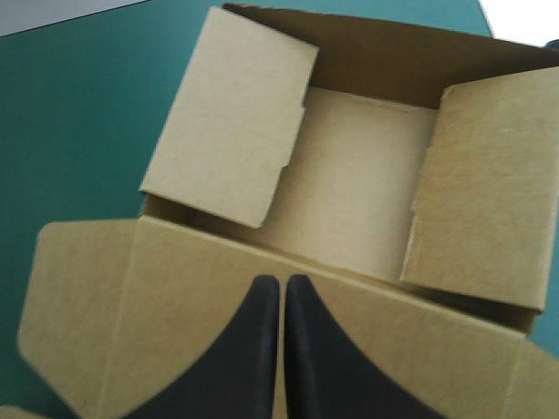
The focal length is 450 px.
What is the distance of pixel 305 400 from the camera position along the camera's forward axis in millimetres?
70

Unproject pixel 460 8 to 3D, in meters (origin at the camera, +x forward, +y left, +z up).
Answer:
(0.460, -0.187, 0.207)

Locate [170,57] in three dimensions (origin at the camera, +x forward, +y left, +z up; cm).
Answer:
(50.2, 12.3, 17.1)

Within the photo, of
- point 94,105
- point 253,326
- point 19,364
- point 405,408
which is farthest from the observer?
point 94,105

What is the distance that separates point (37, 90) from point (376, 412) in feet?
1.865

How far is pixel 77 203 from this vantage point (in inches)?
18.47

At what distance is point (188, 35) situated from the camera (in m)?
0.507

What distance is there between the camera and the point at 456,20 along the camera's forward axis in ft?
1.499

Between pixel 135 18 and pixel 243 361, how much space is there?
0.540 metres

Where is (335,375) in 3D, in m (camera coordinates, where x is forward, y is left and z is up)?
(0.076, -0.009, -0.027)

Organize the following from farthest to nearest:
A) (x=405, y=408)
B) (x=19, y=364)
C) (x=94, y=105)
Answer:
(x=94, y=105)
(x=19, y=364)
(x=405, y=408)

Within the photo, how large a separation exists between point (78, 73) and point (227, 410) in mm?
540

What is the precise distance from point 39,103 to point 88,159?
10.5cm

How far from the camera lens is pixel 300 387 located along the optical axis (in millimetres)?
77

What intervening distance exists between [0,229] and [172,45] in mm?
272

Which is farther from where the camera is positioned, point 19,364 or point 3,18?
point 3,18

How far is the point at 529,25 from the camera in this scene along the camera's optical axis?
0.446 metres

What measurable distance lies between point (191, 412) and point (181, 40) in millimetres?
505

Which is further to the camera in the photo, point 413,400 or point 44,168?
point 44,168

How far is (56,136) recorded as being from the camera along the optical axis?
1.635 feet

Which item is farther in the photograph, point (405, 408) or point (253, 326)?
point (253, 326)

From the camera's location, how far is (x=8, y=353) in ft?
1.427

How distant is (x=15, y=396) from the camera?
42.1 cm
